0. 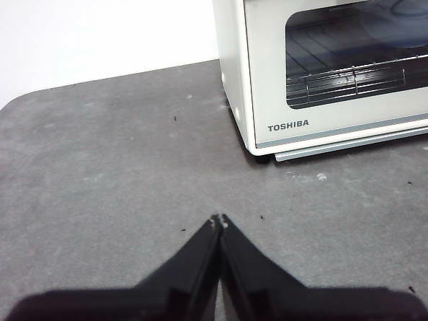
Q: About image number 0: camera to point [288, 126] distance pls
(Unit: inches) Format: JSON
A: {"result_in": 12.8}
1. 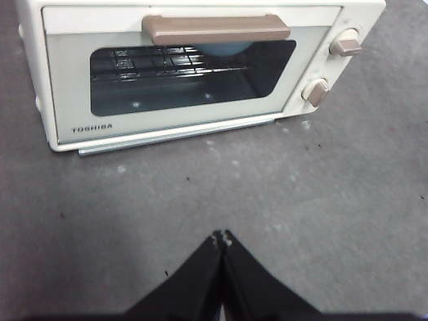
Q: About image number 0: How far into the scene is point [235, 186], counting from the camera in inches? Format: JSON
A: {"result_in": 13.5}
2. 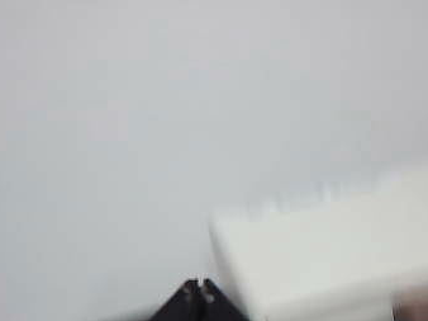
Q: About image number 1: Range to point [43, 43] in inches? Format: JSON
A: {"result_in": 11.6}
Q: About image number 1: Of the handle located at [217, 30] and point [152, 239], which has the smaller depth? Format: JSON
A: {"result": "handle located at [217, 30]"}
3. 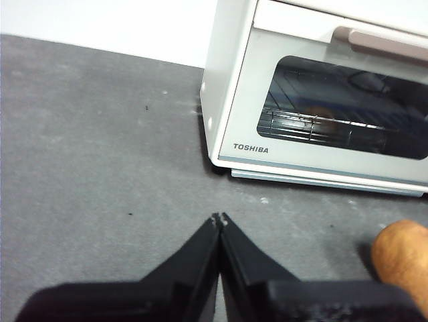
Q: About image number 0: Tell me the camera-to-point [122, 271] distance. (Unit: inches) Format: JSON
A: {"result_in": 10.6}
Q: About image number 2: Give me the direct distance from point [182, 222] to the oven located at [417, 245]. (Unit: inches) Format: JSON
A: {"result_in": 16.6}
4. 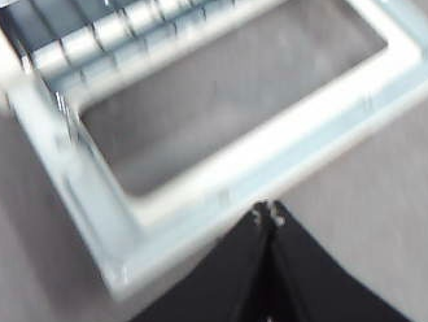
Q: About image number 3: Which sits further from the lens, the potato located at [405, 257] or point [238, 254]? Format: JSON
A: {"result": "potato located at [405, 257]"}
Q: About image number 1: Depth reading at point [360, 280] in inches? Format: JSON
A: {"result_in": 16.8}
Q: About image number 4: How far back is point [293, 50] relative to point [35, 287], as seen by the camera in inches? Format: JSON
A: {"result_in": 2.5}
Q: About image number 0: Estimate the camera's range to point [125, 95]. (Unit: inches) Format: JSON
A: {"result_in": 24.0}
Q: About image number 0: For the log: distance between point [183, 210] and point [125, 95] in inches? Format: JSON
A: {"result_in": 14.2}
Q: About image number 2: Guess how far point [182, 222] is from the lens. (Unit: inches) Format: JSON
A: {"result_in": 30.0}
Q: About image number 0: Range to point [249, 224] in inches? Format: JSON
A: {"result_in": 11.5}
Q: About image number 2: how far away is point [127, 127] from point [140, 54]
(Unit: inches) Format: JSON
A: {"result_in": 3.6}
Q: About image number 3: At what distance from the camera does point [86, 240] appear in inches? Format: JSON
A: {"result_in": 9.9}
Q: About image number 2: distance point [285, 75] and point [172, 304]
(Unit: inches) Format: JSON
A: {"result_in": 25.1}
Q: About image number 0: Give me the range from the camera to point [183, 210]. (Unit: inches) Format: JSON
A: {"result_in": 12.6}
